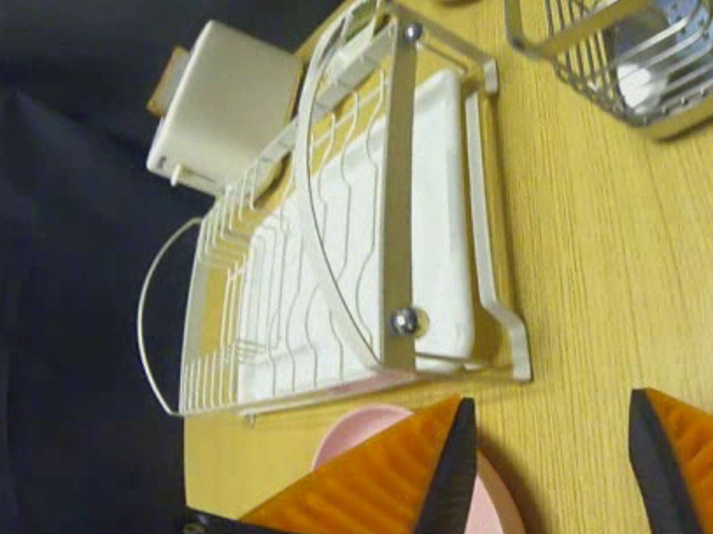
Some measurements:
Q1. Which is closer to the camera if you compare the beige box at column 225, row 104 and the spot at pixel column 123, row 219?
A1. beige box at column 225, row 104

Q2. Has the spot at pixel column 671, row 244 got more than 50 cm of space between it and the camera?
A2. No.

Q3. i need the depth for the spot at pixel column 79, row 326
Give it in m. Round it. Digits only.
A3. 1.06

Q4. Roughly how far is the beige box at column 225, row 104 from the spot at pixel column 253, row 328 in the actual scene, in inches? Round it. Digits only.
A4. 12

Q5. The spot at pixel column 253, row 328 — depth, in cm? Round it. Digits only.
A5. 60

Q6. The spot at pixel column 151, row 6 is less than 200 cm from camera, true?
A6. Yes.

